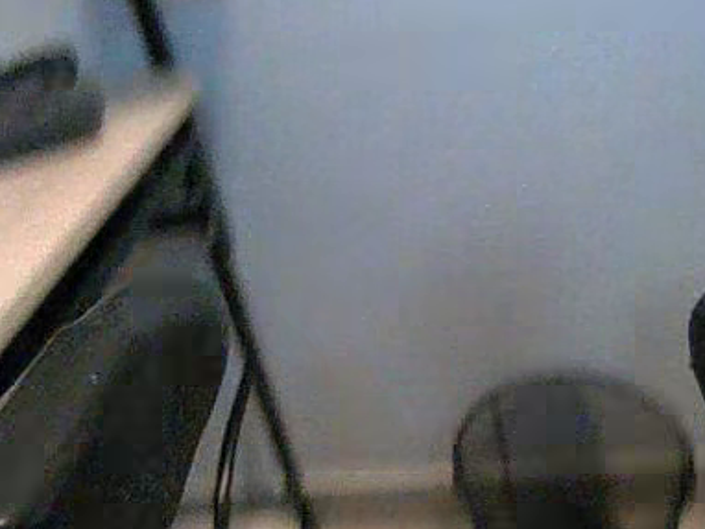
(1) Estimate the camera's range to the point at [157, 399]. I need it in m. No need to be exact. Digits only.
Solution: 0.08
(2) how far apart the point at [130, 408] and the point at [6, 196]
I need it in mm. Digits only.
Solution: 471
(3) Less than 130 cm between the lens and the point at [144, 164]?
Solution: Yes.
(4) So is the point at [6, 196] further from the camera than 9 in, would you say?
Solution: Yes.
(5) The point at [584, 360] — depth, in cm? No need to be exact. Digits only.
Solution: 86
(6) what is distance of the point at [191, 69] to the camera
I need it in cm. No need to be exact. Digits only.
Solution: 69
